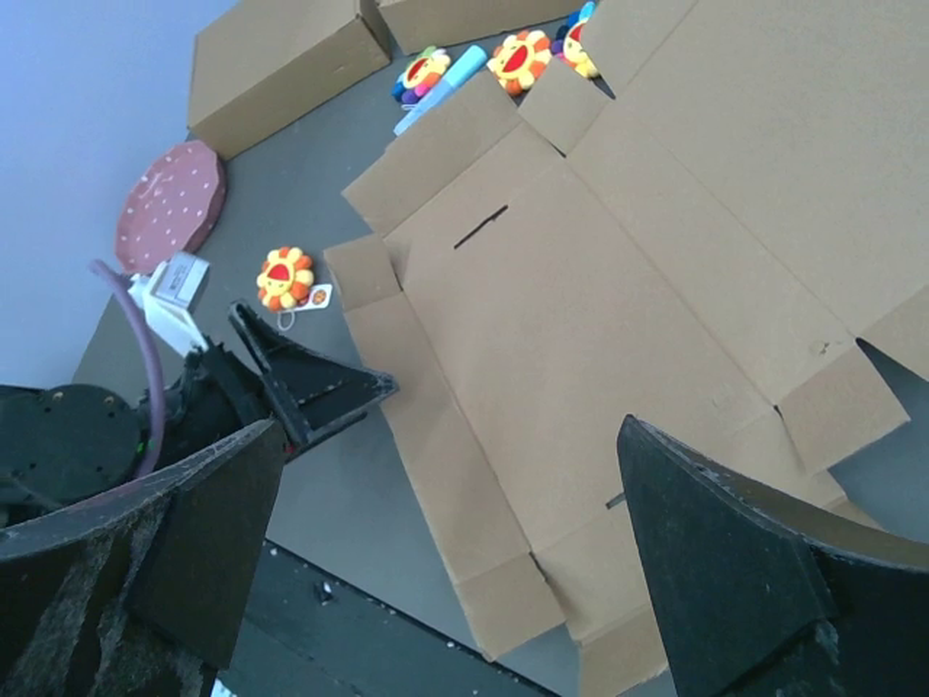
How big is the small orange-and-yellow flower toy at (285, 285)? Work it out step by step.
True size ~ 6.7 cm
Edges: (285, 247), (285, 310)
Size in the image = 310 - 247 = 63 px
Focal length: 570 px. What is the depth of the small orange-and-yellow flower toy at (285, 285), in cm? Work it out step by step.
Depth = focal length * true size / size in the image = 570 * 6.7 / 63 = 60.6 cm
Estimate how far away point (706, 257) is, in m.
0.399
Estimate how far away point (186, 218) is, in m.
0.715
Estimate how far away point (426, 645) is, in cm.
40.0
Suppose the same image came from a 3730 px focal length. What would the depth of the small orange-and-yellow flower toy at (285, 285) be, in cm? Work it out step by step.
Depth = focal length * true size / size in the image = 3730 * 6.7 / 63 = 396.7 cm
